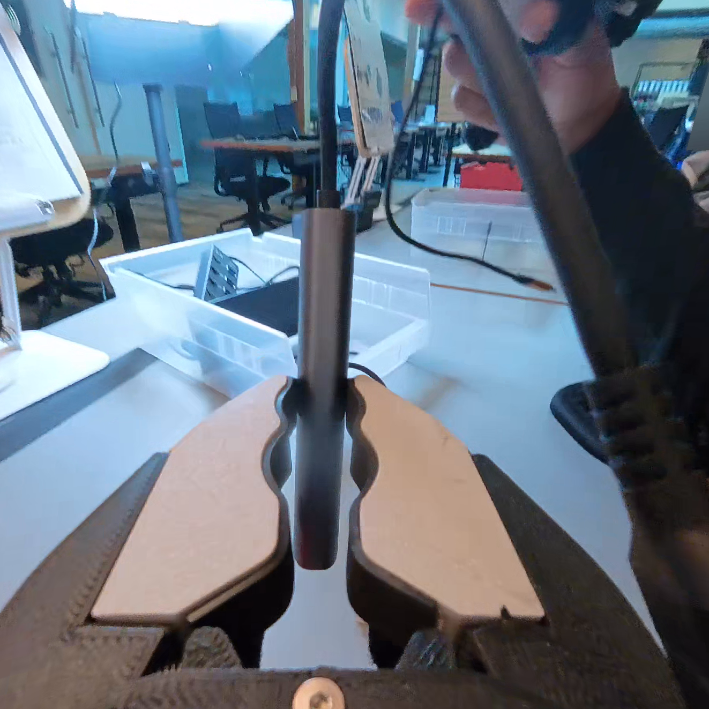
camera-to-surface at [375, 79] distance - 1.210 m.
the surface at [662, 331] depth - 0.380 m.
lens-to-surface at [95, 375] distance - 0.446 m.
the surface at [59, 72] behind the surface at [36, 295] (depth) - 2.282 m.
the surface at [674, 606]–the surface at [59, 72] distance - 6.043 m.
the surface at [644, 347] depth - 0.388 m.
